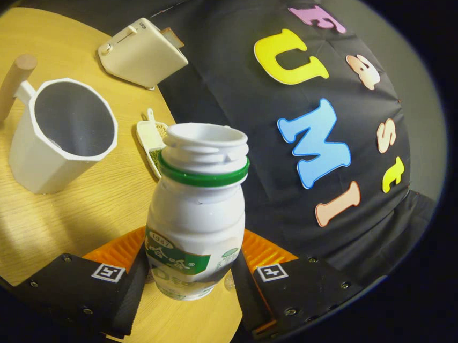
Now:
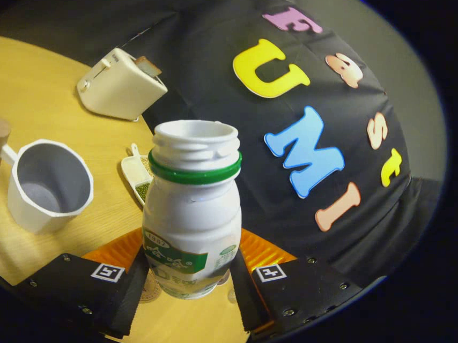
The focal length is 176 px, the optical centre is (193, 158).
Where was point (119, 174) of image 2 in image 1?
[133, 137]
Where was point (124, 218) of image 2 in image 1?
[135, 183]
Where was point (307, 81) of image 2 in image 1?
[326, 75]
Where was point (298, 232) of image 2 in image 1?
[297, 223]
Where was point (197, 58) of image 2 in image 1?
[219, 38]
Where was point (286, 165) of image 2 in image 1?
[295, 152]
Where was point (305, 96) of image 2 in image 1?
[322, 88]
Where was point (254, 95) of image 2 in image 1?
[272, 79]
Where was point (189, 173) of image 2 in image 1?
moved
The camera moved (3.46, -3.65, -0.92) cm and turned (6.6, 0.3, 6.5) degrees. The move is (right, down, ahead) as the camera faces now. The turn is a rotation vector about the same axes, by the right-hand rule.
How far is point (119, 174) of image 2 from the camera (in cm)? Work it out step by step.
In image 1: (133, 137)
Lens distortion: too large to triangulate
Estimated depth ≈ 38.0 cm
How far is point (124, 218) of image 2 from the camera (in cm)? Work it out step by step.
In image 1: (135, 183)
Lens distortion: too large to triangulate
Estimated depth ≈ 29.6 cm
